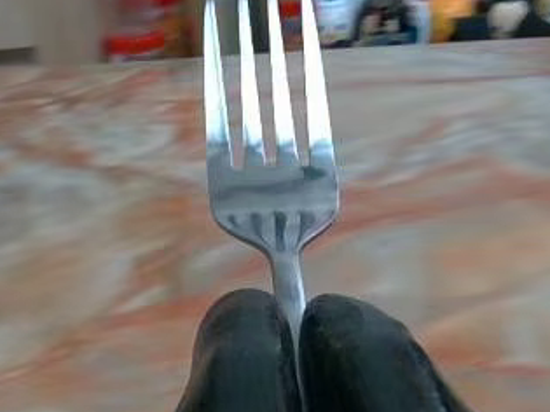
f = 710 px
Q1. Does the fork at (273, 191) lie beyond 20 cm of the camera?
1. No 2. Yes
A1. 1.

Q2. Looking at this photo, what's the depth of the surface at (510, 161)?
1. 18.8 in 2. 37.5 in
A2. 1.

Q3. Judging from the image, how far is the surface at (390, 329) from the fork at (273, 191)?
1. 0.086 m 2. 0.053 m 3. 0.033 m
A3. 2.

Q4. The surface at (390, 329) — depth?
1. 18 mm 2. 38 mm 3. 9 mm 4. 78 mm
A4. 4.

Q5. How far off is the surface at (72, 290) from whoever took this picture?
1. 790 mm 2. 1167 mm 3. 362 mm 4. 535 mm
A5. 3.

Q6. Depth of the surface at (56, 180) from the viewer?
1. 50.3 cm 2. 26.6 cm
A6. 1.

